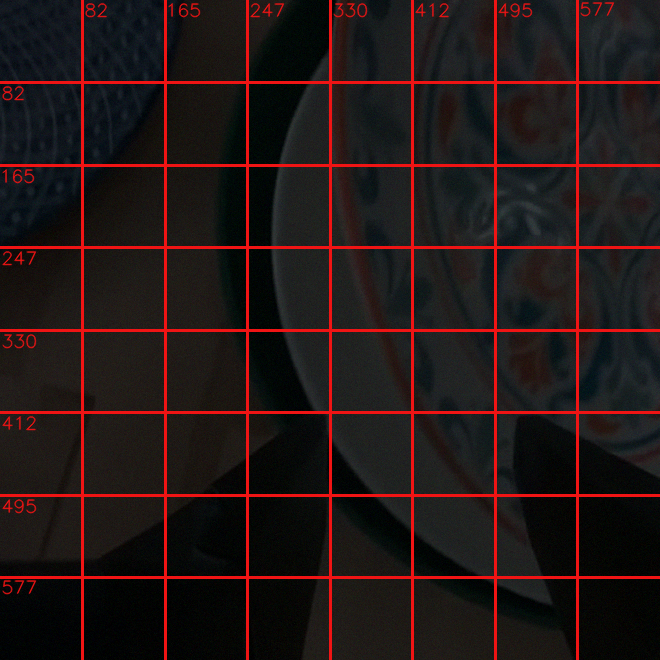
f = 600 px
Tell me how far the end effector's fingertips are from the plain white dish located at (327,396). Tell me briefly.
Close to 54 millimetres.

